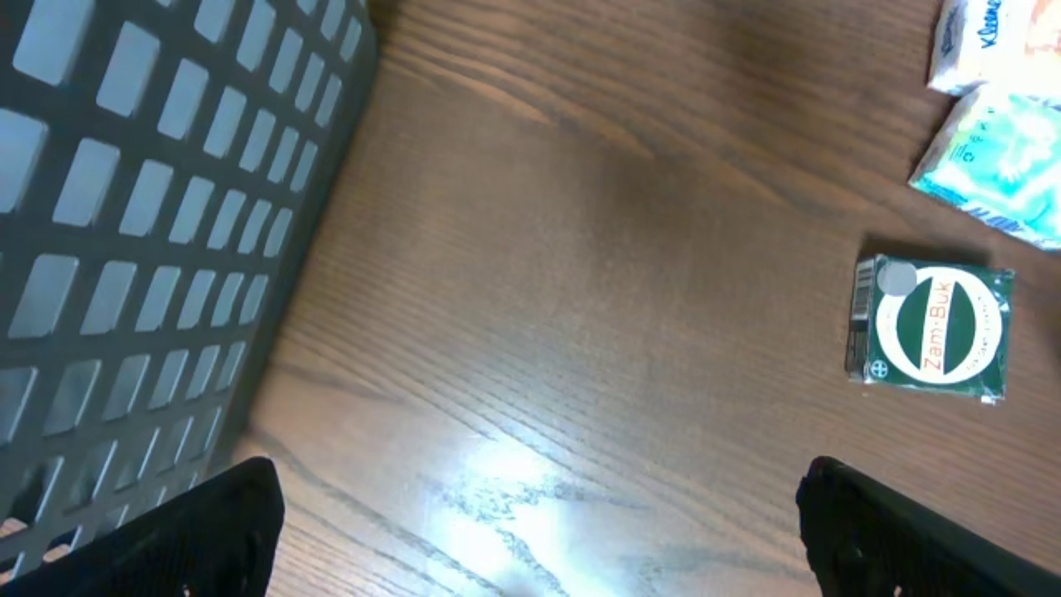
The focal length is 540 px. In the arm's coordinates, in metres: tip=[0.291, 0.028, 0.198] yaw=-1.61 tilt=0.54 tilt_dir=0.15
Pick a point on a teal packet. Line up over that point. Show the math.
Teal packet: at (988, 168)
Going straight down, the gripper lands at: (571, 389)
Error right in the image ≈ 0.199 m
Error up in the image ≈ 0.111 m
Image right, in the arm's axes = (cos(yaw), sin(yaw)) = (cos(-1.61), sin(-1.61)) = (-0.039, -0.999)
Image up, in the arm's axes = (-sin(yaw), cos(yaw)) = (0.999, -0.039)
Move = error right × image right + error up × image up = 0.199 × (-0.039, -0.999) + 0.111 × (0.999, -0.039) = (0.103, -0.203) m
New position = tip + move = (0.291, 0.028) + (0.103, -0.203) = (0.394, -0.175) m
Length of the move = √(0.103² + (-0.203)²) = 0.228 m
Lined up before the move (within 0.02 m)? 0.228 ≥ 0.02, so no
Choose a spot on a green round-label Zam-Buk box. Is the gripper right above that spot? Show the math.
Green round-label Zam-Buk box: at (930, 307)
Going straight down, the gripper lands at: (571, 389)
Error right in the image ≈ 0.173 m
Error up in the image ≈ 0.045 m
Image right, in the arm's axes = (cos(yaw), sin(yaw)) = (cos(-1.61), sin(-1.61)) = (-0.039, -0.999)
Image up, in the arm's axes = (-sin(yaw), cos(yaw)) = (0.999, -0.039)
Move = error right × image right + error up × image up = 0.173 × (-0.039, -0.999) + 0.045 × (0.999, -0.039) = (0.038, -0.175) m
New position = tip + move = (0.291, 0.028) + (0.038, -0.175) = (0.329, -0.147) m
Length of the move = √(0.038² + (-0.175)²) = 0.179 m
Lined up (within 0.02 m)? 0.179 ≥ 0.02, so no
